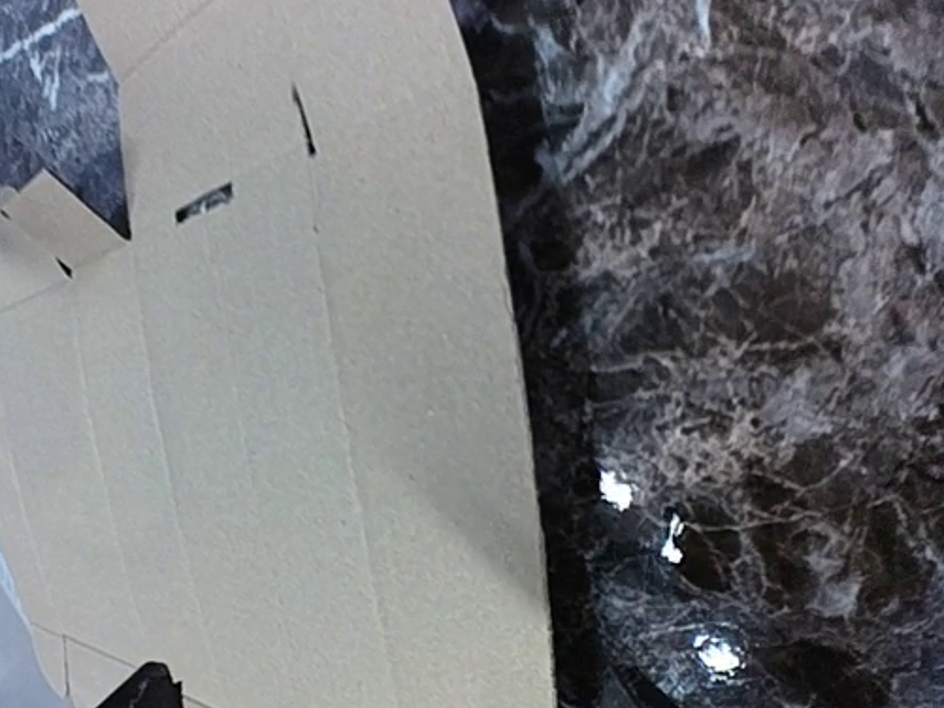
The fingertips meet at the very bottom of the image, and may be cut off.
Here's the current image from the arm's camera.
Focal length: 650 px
Looking down from my wrist, is the cardboard seen at (249, 420) off to my left? (Y/N) Answer: Y
how far is the cardboard seen at (249, 420) in front of gripper along the direction its pointing
Reply in plain English. Answer: In the pointing direction, the distance still to close between the jaws and the cardboard seen at (249, 420) is 3.4 in.
